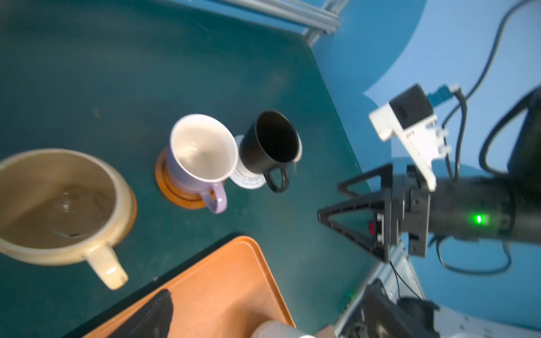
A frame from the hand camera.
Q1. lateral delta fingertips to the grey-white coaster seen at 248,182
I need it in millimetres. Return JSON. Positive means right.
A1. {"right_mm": -31}

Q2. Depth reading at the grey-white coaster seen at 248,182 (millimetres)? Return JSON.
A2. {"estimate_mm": 369}

